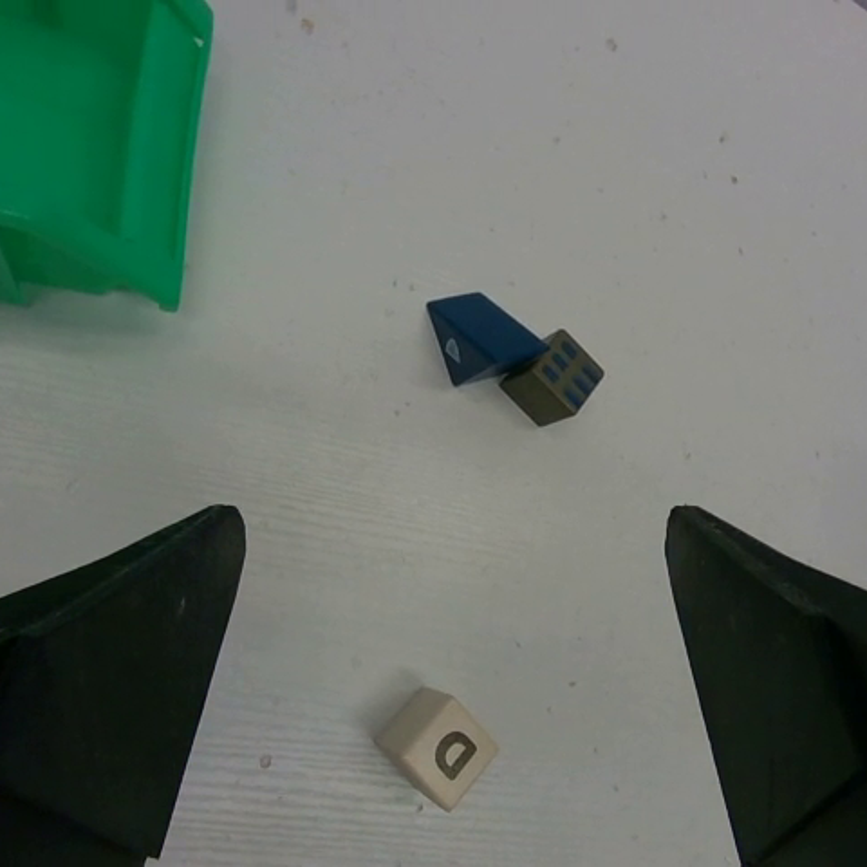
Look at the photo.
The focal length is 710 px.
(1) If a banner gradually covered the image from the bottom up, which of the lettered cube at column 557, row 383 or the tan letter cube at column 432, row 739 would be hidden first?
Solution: the tan letter cube
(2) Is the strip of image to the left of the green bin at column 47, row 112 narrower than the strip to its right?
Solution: yes
